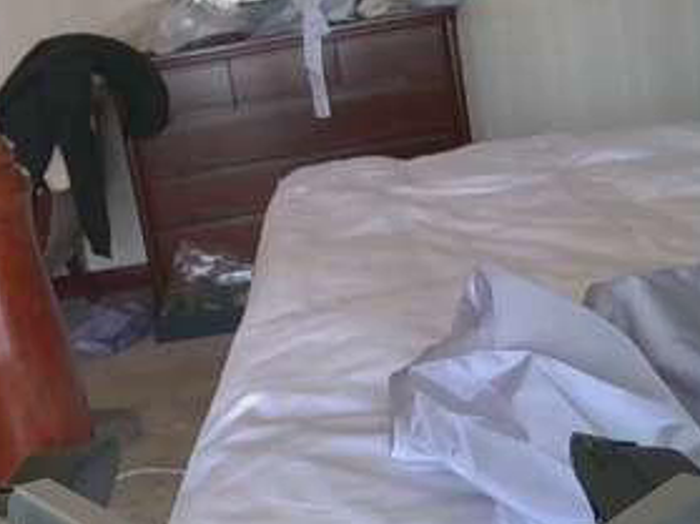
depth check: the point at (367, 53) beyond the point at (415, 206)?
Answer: yep
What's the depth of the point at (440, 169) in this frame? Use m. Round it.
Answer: 1.7 metres
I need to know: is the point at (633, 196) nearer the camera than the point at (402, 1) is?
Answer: yep
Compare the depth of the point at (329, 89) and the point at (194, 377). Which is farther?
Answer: the point at (329, 89)
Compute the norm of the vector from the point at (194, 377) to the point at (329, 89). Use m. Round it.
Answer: 1.1 metres
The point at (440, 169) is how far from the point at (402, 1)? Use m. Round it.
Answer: 1.7 metres
